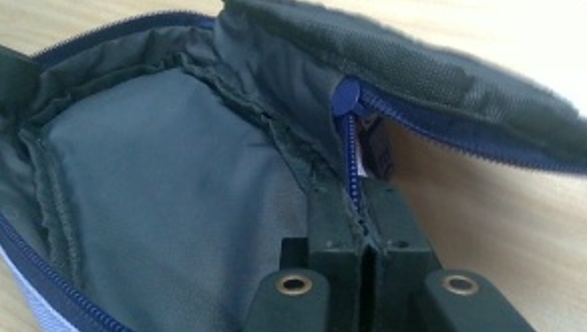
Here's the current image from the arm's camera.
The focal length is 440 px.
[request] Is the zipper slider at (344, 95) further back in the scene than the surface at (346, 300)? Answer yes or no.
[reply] Yes.
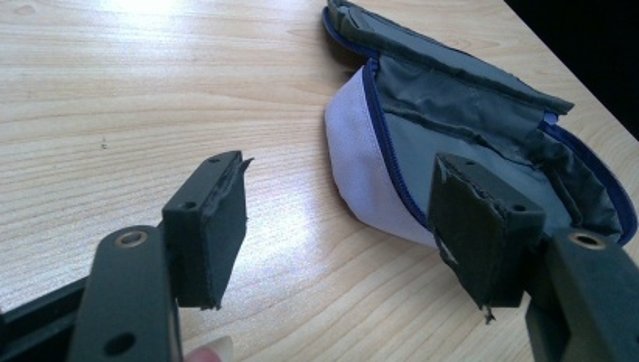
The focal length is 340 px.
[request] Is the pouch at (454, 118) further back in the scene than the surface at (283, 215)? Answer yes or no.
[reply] Yes.
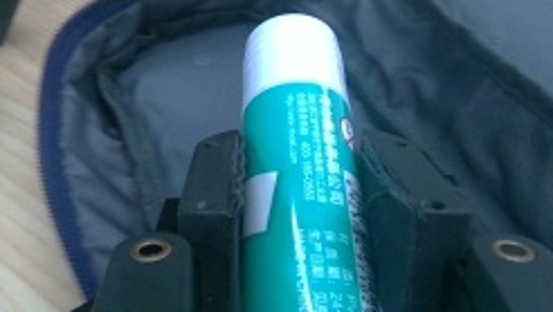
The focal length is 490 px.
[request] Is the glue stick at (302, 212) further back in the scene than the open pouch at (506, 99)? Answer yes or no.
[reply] No.
